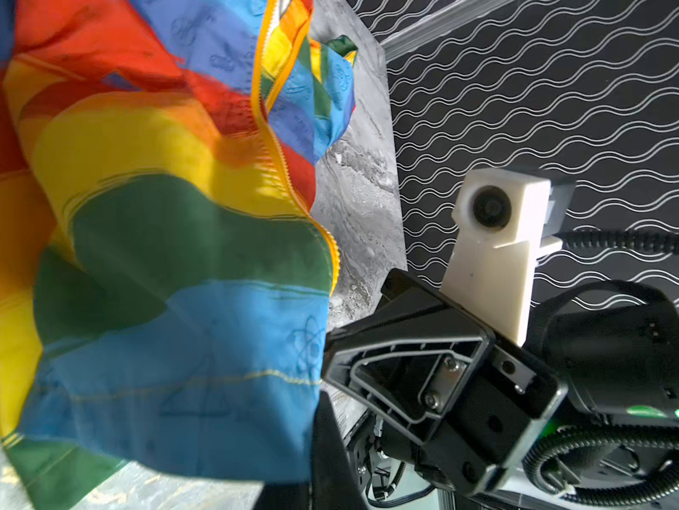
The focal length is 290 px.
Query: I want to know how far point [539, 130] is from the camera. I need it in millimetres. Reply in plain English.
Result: I'd estimate 614 millimetres.
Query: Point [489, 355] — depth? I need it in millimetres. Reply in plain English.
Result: Roughly 159 millimetres from the viewpoint.
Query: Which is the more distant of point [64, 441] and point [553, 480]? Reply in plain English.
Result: I'd go with point [553, 480].
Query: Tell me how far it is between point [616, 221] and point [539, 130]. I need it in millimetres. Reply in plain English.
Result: The distance is about 211 millimetres.
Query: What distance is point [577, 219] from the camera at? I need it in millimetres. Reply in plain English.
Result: Estimated at 590 millimetres.
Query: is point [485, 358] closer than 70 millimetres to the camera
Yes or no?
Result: No.
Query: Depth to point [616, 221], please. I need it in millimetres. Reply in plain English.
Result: Close to 563 millimetres.
